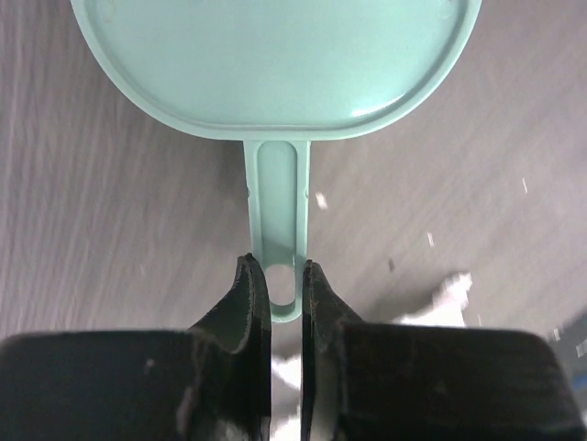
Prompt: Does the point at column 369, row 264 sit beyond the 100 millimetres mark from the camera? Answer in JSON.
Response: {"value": true}

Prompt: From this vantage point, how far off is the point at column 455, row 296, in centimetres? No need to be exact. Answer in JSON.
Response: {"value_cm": 20}

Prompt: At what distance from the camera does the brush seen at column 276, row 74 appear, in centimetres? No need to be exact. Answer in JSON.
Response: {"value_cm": 11}

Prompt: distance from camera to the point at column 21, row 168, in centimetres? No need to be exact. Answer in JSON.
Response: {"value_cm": 15}

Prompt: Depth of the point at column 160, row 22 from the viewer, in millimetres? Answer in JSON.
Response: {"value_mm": 101}

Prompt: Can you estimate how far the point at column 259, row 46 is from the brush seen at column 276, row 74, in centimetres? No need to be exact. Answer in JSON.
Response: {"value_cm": 1}

